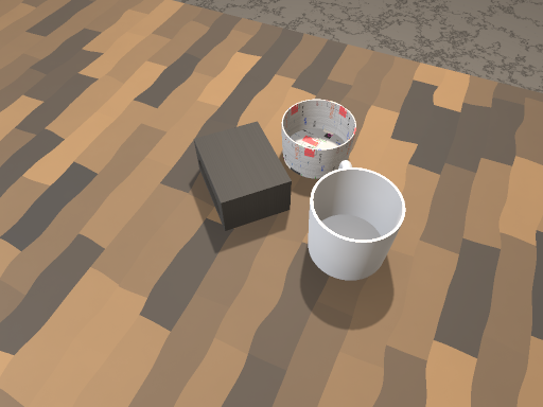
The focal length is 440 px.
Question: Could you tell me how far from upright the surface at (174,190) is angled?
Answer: about 90 deg

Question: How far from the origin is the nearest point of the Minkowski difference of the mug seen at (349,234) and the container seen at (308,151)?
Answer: about 2.1 centimeters

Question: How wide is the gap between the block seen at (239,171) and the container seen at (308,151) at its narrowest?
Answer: about 2.0 centimeters

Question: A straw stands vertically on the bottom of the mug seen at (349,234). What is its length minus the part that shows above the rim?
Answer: about 6.7 centimeters

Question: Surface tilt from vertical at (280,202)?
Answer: about 0 deg

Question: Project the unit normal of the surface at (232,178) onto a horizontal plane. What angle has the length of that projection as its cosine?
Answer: about 90 deg

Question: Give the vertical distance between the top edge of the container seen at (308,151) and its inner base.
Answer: about 4.2 centimeters

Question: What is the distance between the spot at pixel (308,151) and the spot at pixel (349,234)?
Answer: about 9.6 centimeters

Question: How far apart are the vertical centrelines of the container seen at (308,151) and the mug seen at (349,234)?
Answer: about 12.8 centimeters

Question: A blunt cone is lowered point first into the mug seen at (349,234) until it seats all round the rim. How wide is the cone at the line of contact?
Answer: about 7.7 centimeters

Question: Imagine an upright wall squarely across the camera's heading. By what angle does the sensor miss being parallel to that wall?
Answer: about 53 deg

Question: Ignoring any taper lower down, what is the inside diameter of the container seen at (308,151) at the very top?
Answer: about 7.8 centimeters

